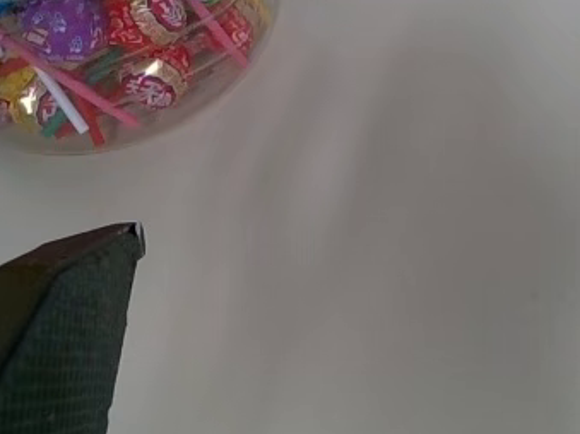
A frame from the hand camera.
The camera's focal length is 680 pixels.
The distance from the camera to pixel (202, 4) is 7 inches.
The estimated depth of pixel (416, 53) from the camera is 8 inches.
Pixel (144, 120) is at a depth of 8 inches.
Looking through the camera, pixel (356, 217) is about 7 inches away.
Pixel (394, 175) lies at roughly 8 inches from the camera.
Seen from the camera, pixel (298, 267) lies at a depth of 7 inches.
